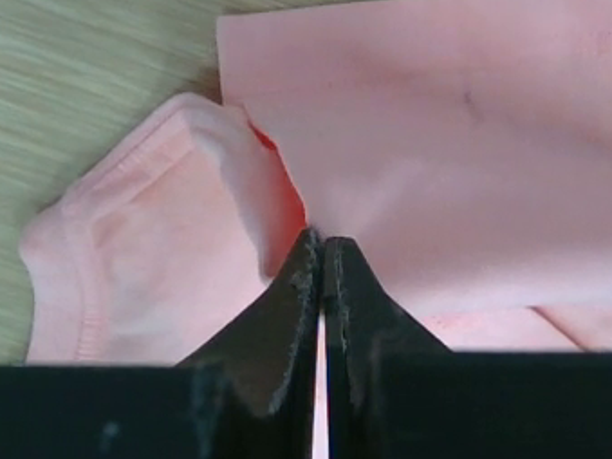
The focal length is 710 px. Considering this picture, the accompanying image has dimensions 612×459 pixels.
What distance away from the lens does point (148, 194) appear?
0.828 feet

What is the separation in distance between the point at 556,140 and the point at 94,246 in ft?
0.545

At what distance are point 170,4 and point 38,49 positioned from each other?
0.047 meters

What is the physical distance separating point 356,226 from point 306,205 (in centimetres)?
1.9

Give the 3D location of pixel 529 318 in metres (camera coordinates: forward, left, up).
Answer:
(0.270, -0.085, -0.034)

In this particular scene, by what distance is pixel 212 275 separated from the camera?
26.7 centimetres

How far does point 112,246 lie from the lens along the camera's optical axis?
260 mm

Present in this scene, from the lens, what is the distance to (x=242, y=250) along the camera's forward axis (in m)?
0.261

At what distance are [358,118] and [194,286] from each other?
0.089 m

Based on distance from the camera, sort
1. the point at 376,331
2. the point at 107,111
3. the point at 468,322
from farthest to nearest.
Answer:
the point at 468,322 > the point at 107,111 > the point at 376,331

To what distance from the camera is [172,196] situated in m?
0.252

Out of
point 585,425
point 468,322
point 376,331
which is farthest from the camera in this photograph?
point 468,322

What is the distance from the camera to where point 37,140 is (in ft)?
0.808

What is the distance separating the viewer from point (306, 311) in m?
0.103

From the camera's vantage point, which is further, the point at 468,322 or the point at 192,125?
the point at 468,322

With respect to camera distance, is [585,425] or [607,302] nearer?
[585,425]

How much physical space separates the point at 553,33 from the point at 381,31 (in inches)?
2.21

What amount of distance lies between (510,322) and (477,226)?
0.052m

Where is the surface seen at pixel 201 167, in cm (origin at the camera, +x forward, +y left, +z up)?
(24.6, 3.6, 2.2)

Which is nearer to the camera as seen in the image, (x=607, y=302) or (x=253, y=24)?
(x=253, y=24)

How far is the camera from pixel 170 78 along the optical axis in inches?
9.23

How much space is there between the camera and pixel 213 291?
270mm

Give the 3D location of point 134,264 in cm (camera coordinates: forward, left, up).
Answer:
(26.5, 6.2, -1.2)
